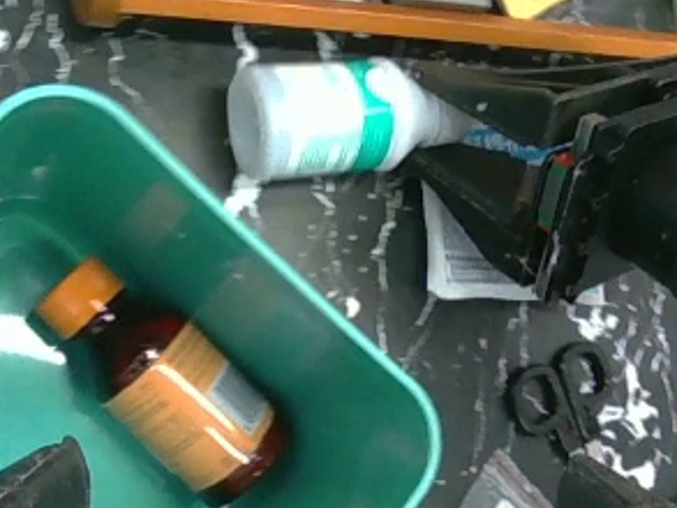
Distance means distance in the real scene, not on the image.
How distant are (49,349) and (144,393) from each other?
0.171 feet

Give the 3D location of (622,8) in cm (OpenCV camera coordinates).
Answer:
(15.0, -12.8, 49.3)

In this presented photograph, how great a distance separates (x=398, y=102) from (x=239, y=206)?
79 millimetres

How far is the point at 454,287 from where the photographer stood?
1.359ft

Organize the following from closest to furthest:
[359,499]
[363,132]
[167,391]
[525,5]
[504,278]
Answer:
1. [359,499]
2. [167,391]
3. [363,132]
4. [504,278]
5. [525,5]

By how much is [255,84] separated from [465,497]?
20.3 centimetres

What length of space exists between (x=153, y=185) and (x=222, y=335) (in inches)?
3.16

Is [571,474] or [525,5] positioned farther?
[525,5]

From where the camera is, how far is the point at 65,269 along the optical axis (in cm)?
34.6

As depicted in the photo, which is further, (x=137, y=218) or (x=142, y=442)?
(x=142, y=442)

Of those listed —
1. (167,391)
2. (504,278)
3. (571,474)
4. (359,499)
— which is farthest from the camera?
(504,278)

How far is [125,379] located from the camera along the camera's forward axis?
31.0 cm

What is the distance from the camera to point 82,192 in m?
0.296

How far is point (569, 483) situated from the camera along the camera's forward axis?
139 mm

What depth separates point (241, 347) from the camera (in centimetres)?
32.2

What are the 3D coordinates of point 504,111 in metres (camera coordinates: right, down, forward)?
(0.063, -0.053, 0.353)

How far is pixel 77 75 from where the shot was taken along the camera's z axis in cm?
36.4

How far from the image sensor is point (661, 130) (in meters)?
0.342

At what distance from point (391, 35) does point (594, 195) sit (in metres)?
0.116

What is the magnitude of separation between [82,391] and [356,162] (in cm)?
14.5

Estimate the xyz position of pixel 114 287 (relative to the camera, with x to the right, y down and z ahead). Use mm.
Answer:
(-79, 12, 318)

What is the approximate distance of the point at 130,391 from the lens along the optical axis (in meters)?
0.310

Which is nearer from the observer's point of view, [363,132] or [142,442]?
[142,442]
